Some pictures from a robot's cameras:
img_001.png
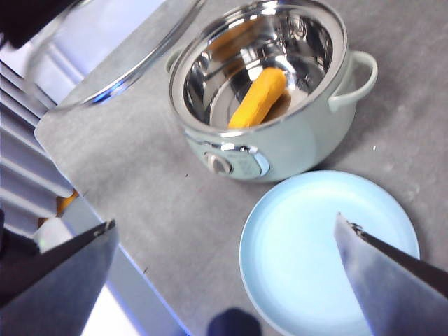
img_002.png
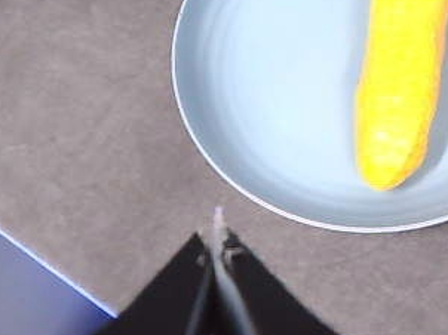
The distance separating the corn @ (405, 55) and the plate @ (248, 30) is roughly 3.7 inches.
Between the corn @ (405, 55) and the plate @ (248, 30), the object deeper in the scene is the plate.
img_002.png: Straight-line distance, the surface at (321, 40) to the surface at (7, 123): 7.4 inches.
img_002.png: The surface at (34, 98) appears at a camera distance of 15.5 inches.
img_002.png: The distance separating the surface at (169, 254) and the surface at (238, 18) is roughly 5.2 inches.
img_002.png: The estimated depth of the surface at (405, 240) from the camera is 12.2 inches.
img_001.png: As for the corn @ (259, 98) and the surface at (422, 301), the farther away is the corn @ (259, 98).
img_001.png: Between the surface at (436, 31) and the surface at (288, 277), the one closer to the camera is the surface at (288, 277).
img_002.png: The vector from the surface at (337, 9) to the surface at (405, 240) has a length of 5.0 inches.
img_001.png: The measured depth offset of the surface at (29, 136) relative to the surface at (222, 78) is 40.7 inches.
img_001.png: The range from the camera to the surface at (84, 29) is 53.5 inches.
